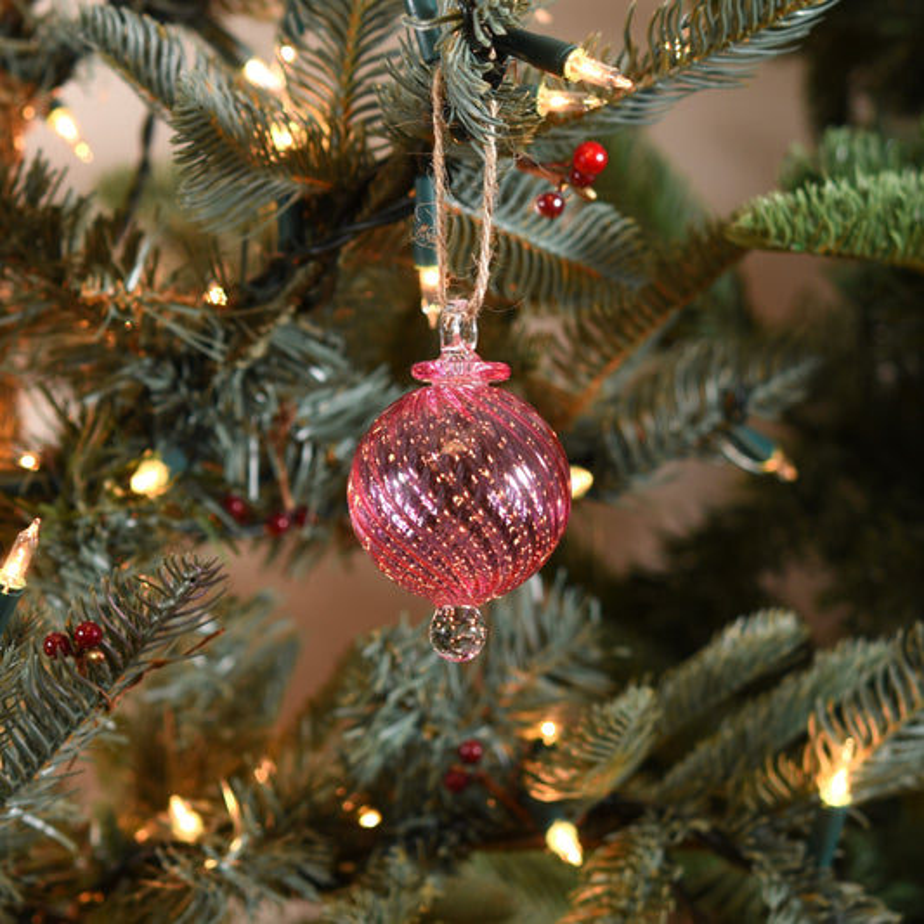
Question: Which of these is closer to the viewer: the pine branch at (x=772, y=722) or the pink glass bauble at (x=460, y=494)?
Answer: pink glass bauble

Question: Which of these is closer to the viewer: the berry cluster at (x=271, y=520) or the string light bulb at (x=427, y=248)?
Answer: string light bulb

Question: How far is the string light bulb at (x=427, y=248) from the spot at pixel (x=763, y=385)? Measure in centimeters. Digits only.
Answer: 15.5

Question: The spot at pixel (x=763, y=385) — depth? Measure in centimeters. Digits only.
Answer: 44.6

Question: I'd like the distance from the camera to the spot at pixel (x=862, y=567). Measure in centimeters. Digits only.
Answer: 52.2

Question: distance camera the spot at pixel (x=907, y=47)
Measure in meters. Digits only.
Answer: 0.560

